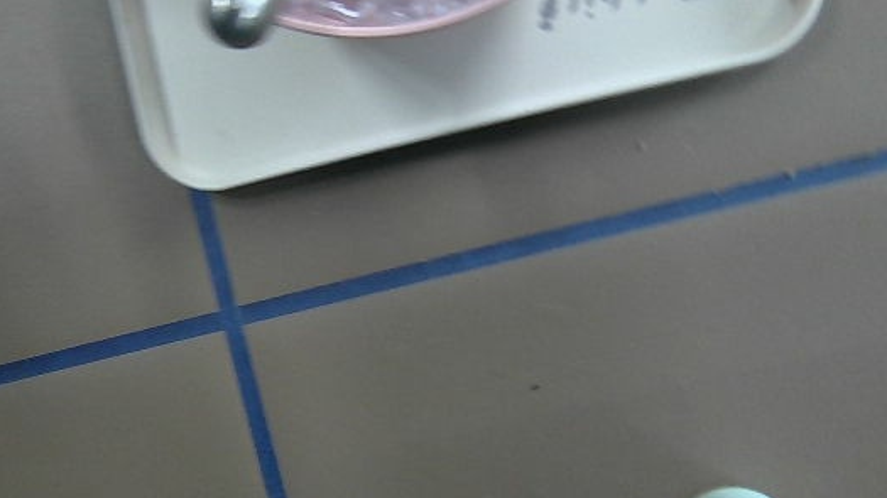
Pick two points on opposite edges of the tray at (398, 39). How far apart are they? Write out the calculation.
Actual span ≈ 30.4 cm
Edges: (119, 39), (798, 39)
Apparent span = 798 - 119 = 679 px
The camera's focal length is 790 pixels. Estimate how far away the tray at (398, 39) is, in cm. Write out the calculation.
Distance from the camera = focal length · actual span / apparent span = 790 · 30.4 / 679 = 35.4 cm
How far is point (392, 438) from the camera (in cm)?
38.7
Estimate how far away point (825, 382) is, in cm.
36.1
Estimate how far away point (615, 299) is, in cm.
36.8
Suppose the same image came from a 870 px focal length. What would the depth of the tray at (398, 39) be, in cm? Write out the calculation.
Distance from the camera = focal length · actual span / apparent span = 870 · 30.4 / 679 = 39.0 cm
